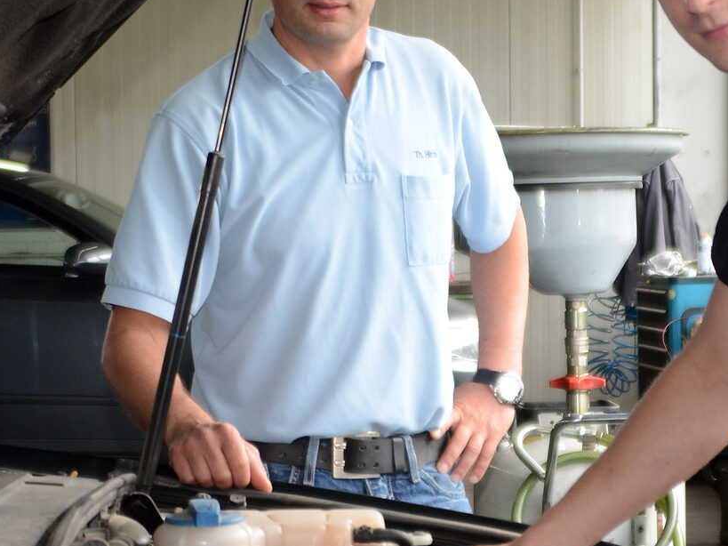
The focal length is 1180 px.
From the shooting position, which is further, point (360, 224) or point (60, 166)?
point (60, 166)

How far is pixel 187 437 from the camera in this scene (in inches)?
65.0

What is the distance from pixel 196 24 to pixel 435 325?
21.7 feet

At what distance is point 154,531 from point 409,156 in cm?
77

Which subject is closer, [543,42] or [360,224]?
[360,224]

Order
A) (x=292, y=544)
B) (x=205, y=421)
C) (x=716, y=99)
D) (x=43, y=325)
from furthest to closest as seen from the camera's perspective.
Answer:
(x=716, y=99) → (x=43, y=325) → (x=205, y=421) → (x=292, y=544)

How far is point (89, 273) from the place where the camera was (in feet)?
14.3

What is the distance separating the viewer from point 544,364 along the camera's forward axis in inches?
313

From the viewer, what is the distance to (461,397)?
1.98 m

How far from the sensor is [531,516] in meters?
3.62

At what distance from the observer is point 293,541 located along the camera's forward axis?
53.9 inches

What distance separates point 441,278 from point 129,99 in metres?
6.59

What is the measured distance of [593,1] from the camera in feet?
26.0

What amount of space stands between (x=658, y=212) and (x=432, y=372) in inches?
200

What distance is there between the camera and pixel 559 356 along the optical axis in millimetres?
7952

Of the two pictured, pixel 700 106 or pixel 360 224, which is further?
pixel 700 106

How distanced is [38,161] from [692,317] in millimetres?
4633

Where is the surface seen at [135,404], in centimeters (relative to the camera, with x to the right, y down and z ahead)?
(-35, 20, 179)

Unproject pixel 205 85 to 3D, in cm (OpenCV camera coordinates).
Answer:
(-25, -30, 189)

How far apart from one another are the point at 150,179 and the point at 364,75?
38 centimetres

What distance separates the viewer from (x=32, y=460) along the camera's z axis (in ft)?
5.63

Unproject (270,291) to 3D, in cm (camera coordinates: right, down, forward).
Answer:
(-14, 3, 181)

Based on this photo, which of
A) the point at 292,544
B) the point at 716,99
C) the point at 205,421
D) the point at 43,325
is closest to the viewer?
the point at 292,544
